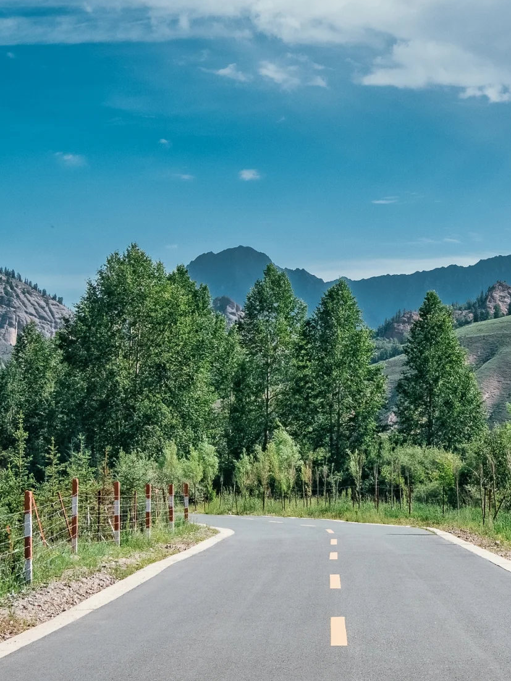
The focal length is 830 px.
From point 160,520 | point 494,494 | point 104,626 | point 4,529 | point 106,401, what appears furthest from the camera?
point 106,401

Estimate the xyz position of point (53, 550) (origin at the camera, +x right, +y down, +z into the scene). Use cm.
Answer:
(-340, 354, 1424)

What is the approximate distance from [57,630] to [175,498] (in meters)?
39.4

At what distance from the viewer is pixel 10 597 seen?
10362 millimetres

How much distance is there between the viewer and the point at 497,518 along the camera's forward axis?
108 feet

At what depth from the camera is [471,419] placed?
199 feet

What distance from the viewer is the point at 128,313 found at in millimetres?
47442

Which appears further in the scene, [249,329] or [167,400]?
[249,329]

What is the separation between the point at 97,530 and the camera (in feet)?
67.3

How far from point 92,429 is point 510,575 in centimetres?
3671

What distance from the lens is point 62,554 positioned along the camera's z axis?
13.9 metres

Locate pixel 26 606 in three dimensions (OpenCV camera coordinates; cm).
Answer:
(-270, 314, 1002)

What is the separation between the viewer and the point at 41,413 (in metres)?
65.7

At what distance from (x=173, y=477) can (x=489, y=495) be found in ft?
54.0

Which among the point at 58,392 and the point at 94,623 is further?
the point at 58,392

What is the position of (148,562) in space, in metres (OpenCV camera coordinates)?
(-1.96, 4.09, 15.54)

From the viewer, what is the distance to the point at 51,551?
14.1 meters

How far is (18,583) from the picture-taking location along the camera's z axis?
11382 mm

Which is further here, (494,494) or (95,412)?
(95,412)

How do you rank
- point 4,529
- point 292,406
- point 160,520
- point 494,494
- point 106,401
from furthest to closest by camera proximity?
1. point 292,406
2. point 106,401
3. point 494,494
4. point 160,520
5. point 4,529

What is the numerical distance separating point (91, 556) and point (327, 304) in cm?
4754

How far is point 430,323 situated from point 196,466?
67.1ft

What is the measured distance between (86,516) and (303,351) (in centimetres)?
4300
